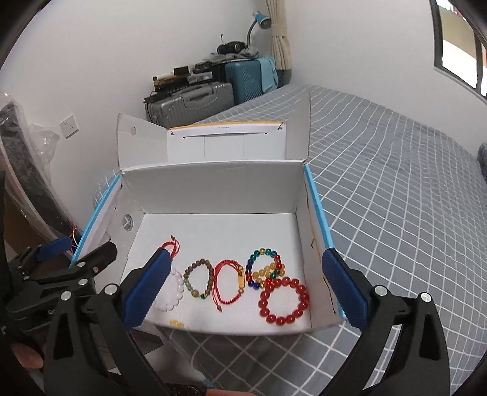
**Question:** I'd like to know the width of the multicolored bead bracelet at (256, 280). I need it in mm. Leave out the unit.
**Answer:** 63

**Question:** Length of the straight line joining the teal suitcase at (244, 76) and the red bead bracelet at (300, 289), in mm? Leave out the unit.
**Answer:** 1060

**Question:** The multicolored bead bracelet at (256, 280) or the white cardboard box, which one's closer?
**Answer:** multicolored bead bracelet

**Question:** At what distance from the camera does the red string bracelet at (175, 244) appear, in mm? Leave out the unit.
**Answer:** 313

